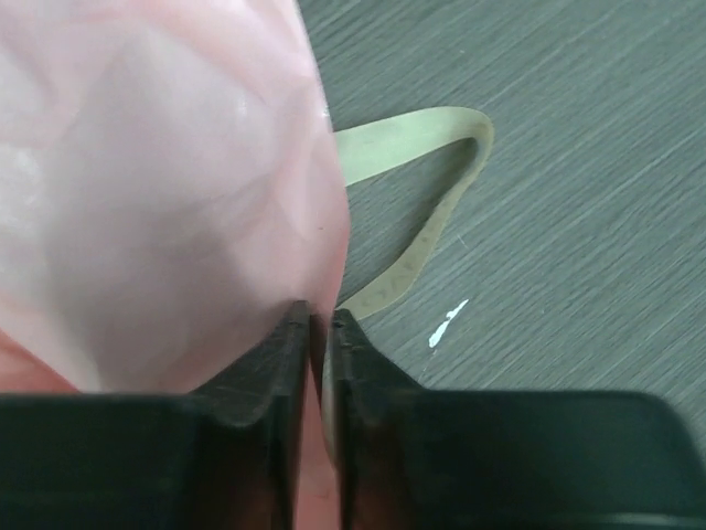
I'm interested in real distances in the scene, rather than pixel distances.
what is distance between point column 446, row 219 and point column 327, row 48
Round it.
About 9 cm.
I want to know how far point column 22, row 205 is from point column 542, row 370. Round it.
About 23 cm.
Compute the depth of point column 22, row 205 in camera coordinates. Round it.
About 17 cm.
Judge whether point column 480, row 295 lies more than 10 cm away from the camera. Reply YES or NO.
YES.
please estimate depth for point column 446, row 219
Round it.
About 21 cm.
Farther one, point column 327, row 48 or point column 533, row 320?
Point column 533, row 320.
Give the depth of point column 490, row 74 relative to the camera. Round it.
About 21 cm.
